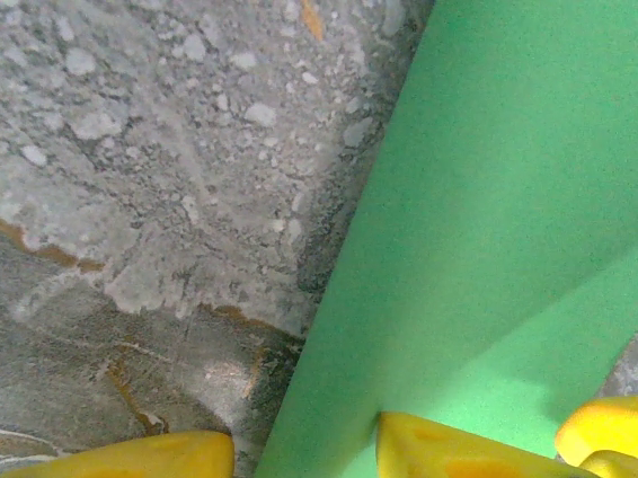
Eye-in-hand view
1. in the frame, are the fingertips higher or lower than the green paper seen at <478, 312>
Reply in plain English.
The fingertips are lower in the frame.
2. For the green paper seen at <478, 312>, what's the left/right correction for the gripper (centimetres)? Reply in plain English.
With respect to the gripper tips, the lateral displacement of the green paper seen at <478, 312> is 4.0 cm to the right.
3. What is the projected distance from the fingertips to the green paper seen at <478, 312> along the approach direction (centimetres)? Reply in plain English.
The approach-axis offset between the TCP and the green paper seen at <478, 312> is 1.2 cm.
